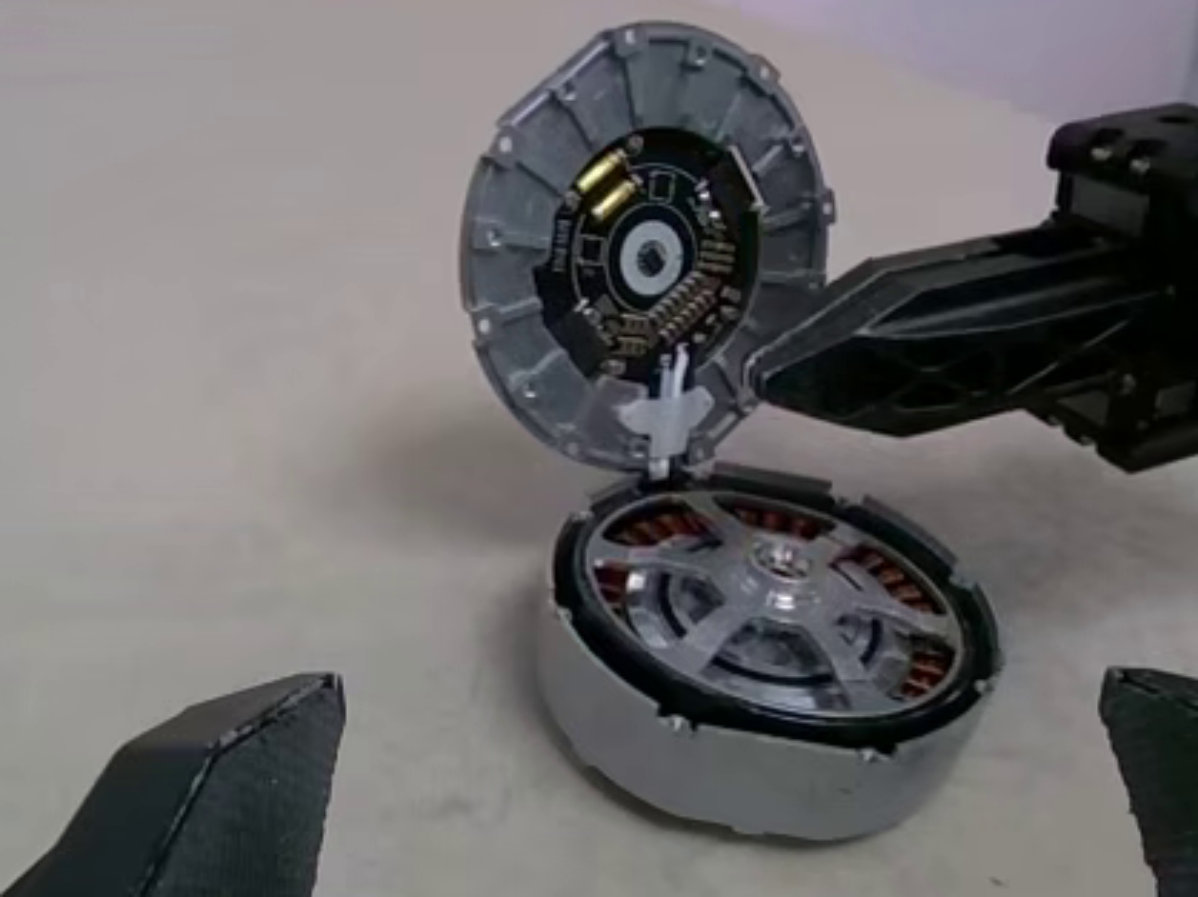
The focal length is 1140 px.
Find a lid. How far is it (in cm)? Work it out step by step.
Position in the image: (650, 204)
Edge pixels: (532, 433), (743, 53)
Size in the image = √((743 - 532)² + (433 - 53)²) = 435 px
True size ≈ 7.9 cm
Depth = focal length × true size / size in the image = 1140 × 7.9 / 435 = 20.7 cm
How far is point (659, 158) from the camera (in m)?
0.207
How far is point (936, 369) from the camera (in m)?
0.191
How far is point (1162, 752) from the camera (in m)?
0.094
